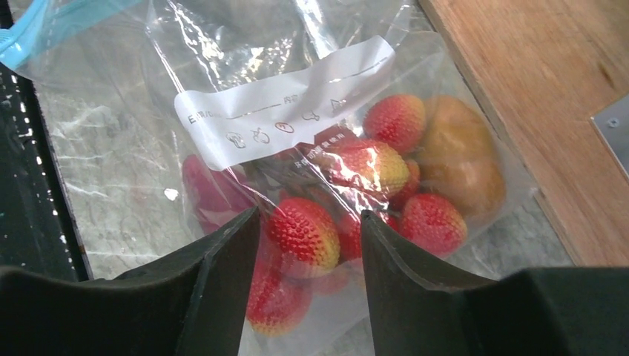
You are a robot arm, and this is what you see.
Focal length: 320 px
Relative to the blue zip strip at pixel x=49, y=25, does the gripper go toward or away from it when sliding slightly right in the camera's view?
away from
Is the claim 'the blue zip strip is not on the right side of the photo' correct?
yes
